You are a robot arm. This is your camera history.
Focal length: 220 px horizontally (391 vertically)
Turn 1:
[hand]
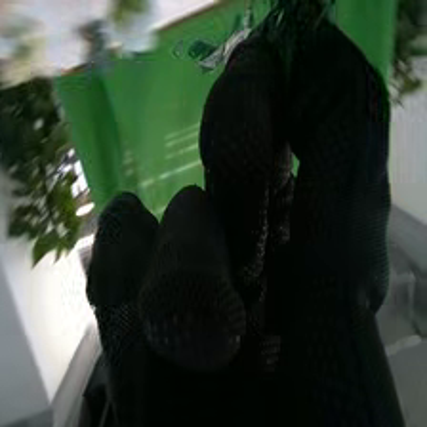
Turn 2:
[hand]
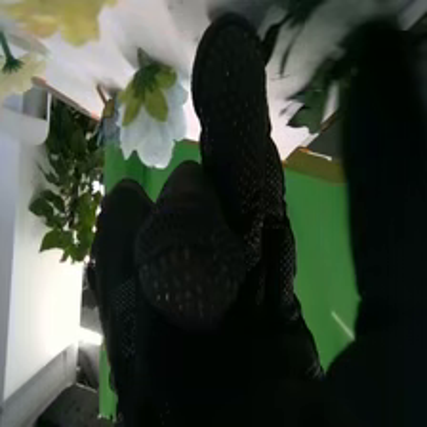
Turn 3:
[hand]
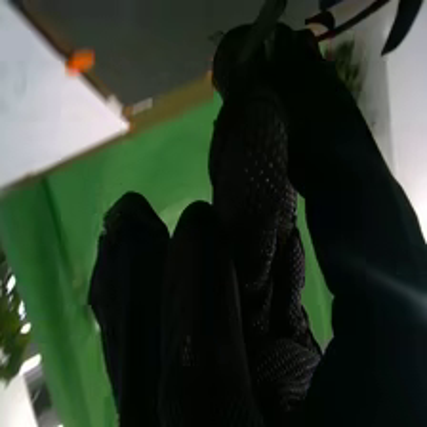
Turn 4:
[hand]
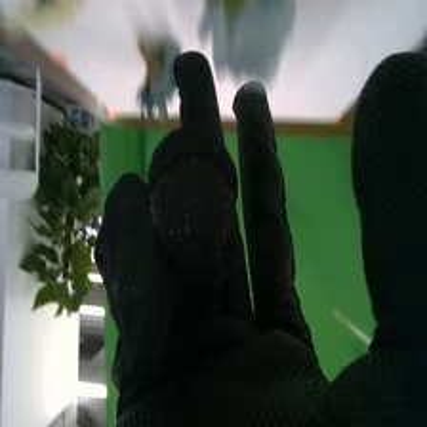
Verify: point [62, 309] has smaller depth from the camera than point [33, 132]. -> No.
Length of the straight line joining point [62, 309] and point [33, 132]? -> 1.10 m.
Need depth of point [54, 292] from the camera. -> 2.31 m.
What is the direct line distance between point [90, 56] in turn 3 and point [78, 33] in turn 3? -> 0.02 m.
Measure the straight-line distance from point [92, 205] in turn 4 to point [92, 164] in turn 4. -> 0.25 m.
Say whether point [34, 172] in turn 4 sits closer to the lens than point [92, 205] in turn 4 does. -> Yes.
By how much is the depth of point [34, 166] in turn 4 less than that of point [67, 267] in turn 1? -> 0.83 m.
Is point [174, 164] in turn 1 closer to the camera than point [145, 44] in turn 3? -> No.
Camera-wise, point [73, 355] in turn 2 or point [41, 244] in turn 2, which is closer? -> Point [41, 244] in turn 2.
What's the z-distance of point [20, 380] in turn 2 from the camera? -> 2.30 m.
